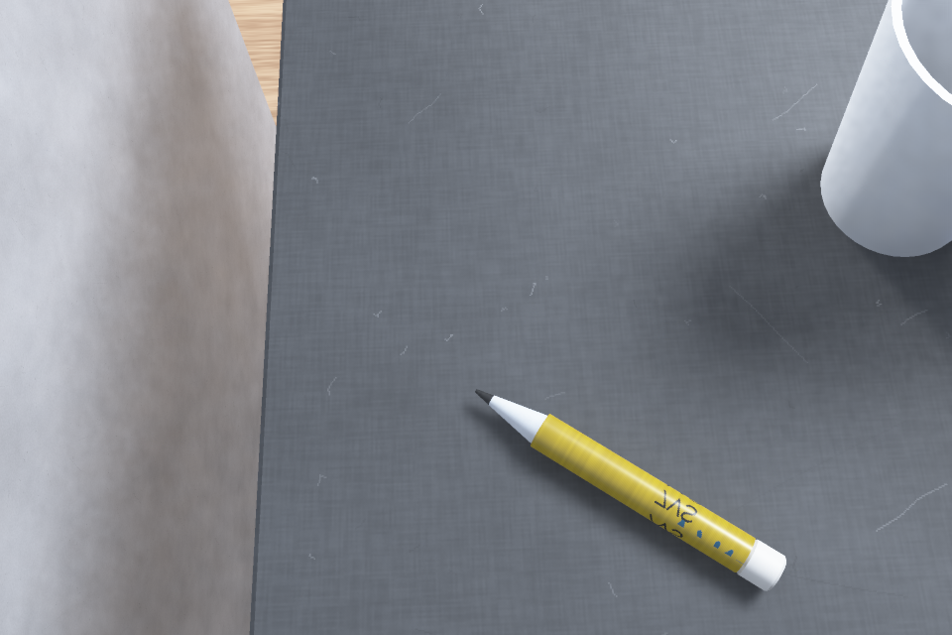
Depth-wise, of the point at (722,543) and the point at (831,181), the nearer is the point at (722,543).
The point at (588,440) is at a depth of 32.2 centimetres.
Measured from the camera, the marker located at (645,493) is 31.3 centimetres away.
